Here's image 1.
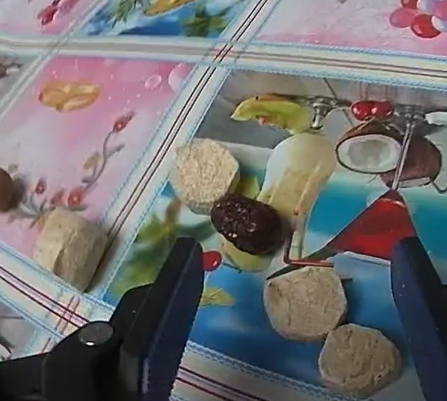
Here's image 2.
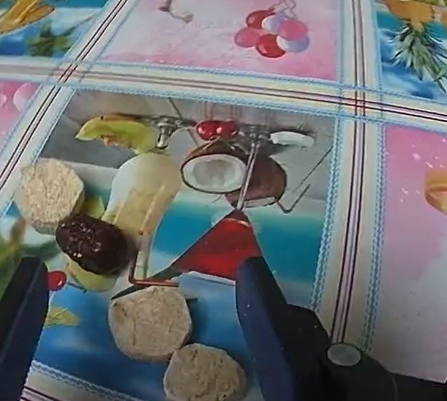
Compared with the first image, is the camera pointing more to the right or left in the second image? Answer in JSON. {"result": "right"}
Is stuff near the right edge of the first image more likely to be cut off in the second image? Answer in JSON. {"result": "no"}
